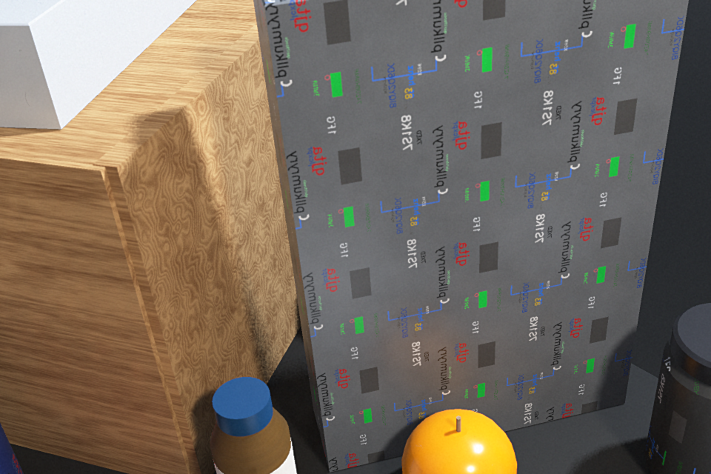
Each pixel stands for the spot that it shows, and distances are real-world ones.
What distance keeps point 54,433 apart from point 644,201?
380mm

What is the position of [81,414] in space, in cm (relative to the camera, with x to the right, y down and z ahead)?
(-16.4, 10.6, 49.5)

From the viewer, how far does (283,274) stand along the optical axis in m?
0.574

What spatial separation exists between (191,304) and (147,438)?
0.301ft

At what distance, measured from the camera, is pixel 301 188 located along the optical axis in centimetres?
39.0

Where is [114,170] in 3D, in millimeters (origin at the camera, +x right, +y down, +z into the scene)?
(-110, -30, 376)

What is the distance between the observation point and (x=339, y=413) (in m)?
0.478

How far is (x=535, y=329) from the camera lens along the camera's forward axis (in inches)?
18.76

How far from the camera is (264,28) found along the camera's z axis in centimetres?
35.7

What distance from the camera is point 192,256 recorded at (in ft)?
1.479

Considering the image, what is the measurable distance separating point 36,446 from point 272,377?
15.9 cm

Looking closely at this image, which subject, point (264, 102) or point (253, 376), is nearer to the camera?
point (264, 102)

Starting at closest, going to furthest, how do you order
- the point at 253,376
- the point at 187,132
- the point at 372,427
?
the point at 187,132 → the point at 372,427 → the point at 253,376

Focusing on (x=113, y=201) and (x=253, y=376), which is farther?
(x=253, y=376)

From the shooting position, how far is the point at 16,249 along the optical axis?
0.426m

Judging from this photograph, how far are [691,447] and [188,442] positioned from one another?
280 millimetres

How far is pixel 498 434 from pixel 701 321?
0.123 metres

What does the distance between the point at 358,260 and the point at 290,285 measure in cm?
17.7

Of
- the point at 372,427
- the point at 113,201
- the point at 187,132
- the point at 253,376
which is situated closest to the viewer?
the point at 113,201

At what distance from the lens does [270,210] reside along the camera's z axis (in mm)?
540

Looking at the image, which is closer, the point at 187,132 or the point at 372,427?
the point at 187,132

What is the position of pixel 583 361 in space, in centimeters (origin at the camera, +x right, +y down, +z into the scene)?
(13.8, 7.6, 50.1)

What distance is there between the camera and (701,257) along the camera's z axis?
186.9 cm
